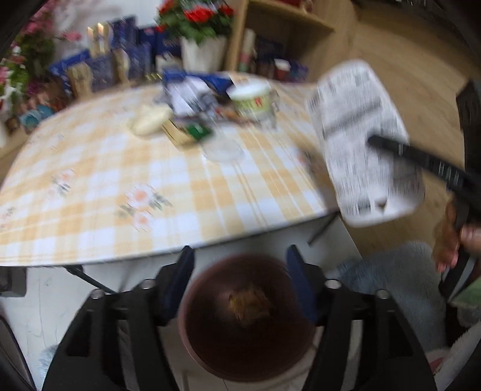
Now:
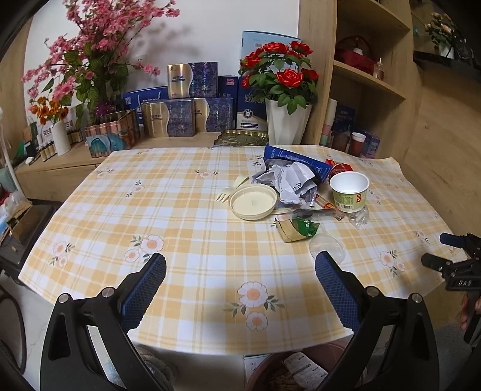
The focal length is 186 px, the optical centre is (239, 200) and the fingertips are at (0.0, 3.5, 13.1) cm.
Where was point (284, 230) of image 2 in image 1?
[171, 135]
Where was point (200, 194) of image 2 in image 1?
[107, 127]
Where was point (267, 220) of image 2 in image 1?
[162, 134]
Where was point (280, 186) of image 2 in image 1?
[174, 102]
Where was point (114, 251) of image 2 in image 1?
[38, 195]
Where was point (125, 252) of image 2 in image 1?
[46, 192]
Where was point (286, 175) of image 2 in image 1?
[180, 91]
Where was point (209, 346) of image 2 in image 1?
[100, 251]
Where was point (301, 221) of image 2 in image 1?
[192, 126]
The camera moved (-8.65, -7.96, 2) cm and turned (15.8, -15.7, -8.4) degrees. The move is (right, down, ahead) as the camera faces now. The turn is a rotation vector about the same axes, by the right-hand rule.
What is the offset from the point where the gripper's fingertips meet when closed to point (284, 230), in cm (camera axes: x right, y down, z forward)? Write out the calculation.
Match in image 1: (171, 135)
Lens distortion: too large to triangulate
Depth ≈ 28.4 cm
Right of the camera ≈ 7.1 cm
Down from the camera ≈ 4.7 cm
Offset = (right, down, depth) − fingertips = (7.1, 4.7, 28.4) − (0.0, 3.5, 13.1) = (7.1, 1.2, 15.3) cm
Between the fingers? no
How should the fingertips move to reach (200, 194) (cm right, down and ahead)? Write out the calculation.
Match in image 1: (107, 127)
Lens distortion: too large to triangulate
Depth ≈ 38.0 cm
Right of the camera = (x − centre x) × depth / focal length = (200 − 239) × 38.0 / 186 = -8.0 cm
Down from the camera = (y − centre y) × depth / focal length = (194 − 200) × 38.0 / 186 = -1.2 cm
Offset = (right, down, depth) − fingertips = (-8.0, -1.2, 38.0) − (0.0, 3.5, 13.1) = (-8.0, -4.7, 24.9) cm
Between the fingers? no
